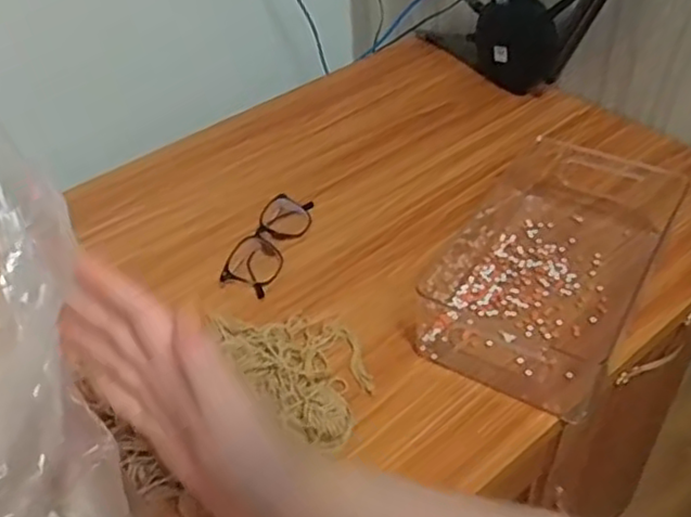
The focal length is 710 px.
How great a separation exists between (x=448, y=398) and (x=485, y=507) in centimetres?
18.5

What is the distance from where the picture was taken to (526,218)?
71.4 centimetres

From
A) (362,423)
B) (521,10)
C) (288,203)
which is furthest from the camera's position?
(521,10)

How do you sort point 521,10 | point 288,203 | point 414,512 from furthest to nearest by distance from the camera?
point 521,10
point 288,203
point 414,512

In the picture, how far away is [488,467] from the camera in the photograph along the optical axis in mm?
545

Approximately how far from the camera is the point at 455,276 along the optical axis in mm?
658

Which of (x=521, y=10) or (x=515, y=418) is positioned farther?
(x=521, y=10)

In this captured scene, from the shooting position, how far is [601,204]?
2.299 feet

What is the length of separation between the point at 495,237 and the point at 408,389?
202 millimetres

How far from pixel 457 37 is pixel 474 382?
0.553 meters

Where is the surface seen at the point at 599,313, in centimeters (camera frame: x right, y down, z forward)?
(22.1, 4.8, 62.4)

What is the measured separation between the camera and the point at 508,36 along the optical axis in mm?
912

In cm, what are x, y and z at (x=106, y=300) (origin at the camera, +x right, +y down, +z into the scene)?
(-11.9, 2.1, 35.2)

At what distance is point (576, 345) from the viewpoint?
59.7cm

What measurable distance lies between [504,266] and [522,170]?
0.441ft

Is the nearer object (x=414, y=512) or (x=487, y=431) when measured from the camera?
(x=414, y=512)

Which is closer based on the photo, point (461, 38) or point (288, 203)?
point (288, 203)

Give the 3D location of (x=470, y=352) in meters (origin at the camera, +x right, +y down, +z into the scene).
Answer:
(0.103, 0.078, 0.587)

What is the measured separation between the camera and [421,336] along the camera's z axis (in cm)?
60.8

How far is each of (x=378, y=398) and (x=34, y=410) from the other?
0.367 metres

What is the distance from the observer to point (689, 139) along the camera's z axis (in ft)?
2.918

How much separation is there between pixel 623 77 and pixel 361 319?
20.02 inches

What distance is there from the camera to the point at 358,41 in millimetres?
1188
